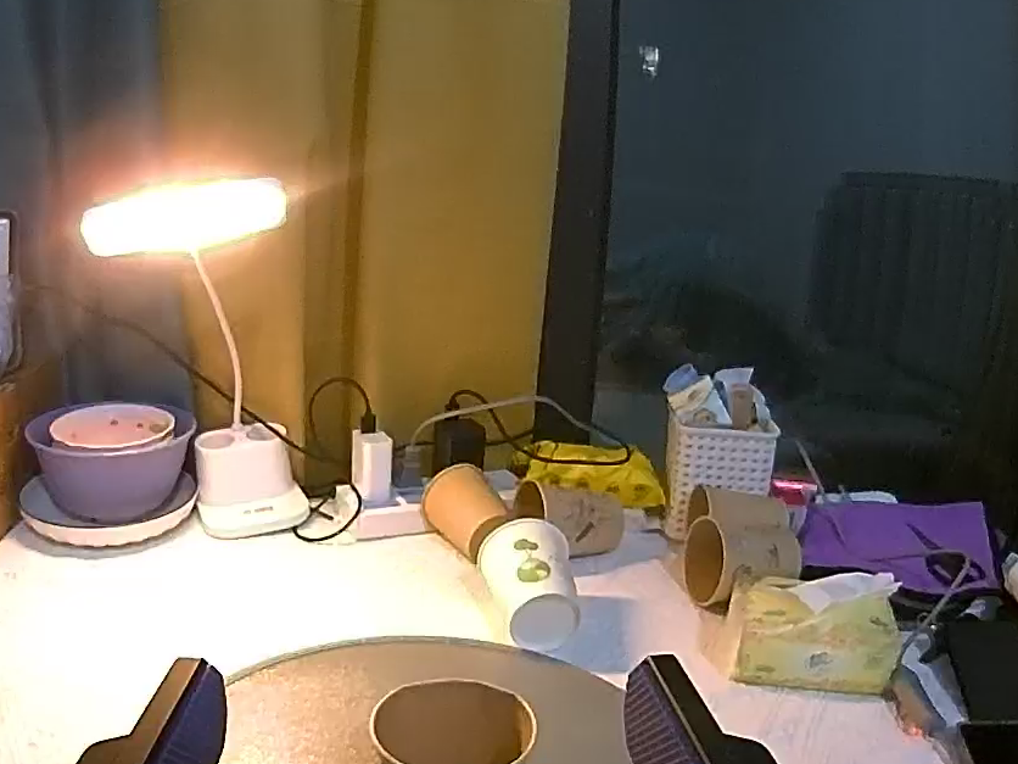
If the desk lamp is the target, which direction of camera turn would correct the aim, right or left?
Answer:
left
Would pulling the desk lamp toward the brown paper cup at pixel (587, 514) mean dragging it to the left in the image?
Answer:
no
If I flick the white basket at pixel (702, 455) sideways toward whichever left-or-right border of the image is closest, does it go right or left?
Answer:
right
